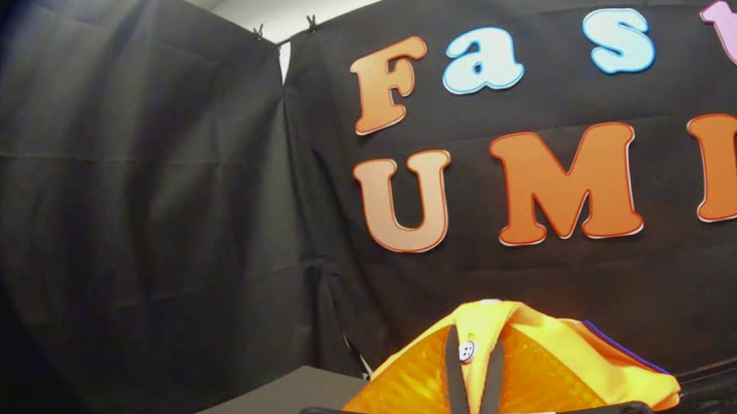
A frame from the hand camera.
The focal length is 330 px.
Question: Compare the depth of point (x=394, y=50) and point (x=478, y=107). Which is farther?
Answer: point (x=394, y=50)

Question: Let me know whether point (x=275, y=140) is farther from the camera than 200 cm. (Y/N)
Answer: N

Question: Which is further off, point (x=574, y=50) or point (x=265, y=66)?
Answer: point (x=265, y=66)

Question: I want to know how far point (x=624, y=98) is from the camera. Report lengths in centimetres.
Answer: 62.8 cm

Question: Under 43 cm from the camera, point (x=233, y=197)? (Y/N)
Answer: N

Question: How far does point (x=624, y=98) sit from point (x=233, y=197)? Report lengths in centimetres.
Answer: 116.1 cm

